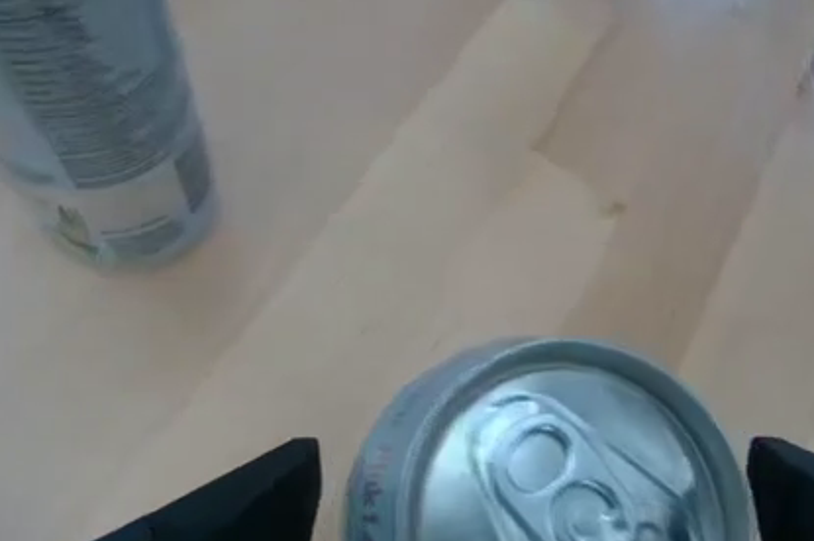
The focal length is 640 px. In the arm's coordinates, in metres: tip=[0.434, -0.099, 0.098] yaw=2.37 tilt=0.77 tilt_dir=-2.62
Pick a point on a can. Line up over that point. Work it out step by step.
Can: at (55, 65)
Where the gripper would land: (421, 531)
Gap right in the picture ≈ -0.094 m
Gap up in the picture ≈ 0.078 m
Picture right, in the arm's axes = (cos(yaw), sin(yaw)) = (cos(2.37), sin(2.37)) = (-0.717, 0.697)
Picture up, in the arm's axes = (-sin(yaw), cos(yaw)) = (-0.697, -0.717)
Move = gap right · picture right + gap up · picture up = -0.094 · (-0.717, 0.697) + 0.078 · (-0.697, -0.717) = (0.013, -0.121) m
Target = tip + move = (0.434, -0.099) + (0.013, -0.121) = (0.447, -0.220) m
Distance to move = √(0.013² + (-0.121)²) = 0.122 m
Lined up already (within 0.02 m)? 0.122 ≥ 0.02, so no
